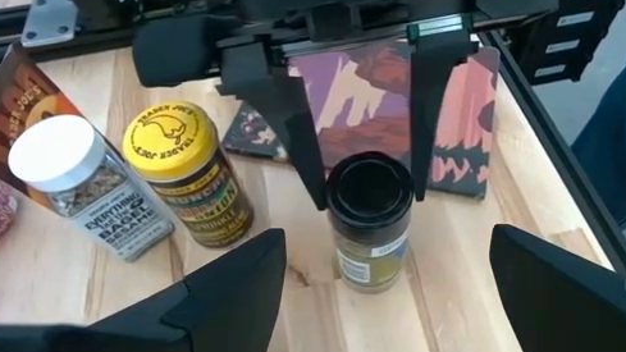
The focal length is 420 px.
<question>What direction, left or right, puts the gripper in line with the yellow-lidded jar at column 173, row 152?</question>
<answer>Easy: left.</answer>
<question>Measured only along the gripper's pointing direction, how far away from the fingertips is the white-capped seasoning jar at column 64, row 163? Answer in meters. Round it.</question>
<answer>0.11 m more.</answer>
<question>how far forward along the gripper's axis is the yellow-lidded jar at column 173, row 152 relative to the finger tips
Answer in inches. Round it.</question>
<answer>It's 5 in.</answer>
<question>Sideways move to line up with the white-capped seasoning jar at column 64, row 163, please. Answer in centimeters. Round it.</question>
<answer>Best guess: 16 cm left.</answer>
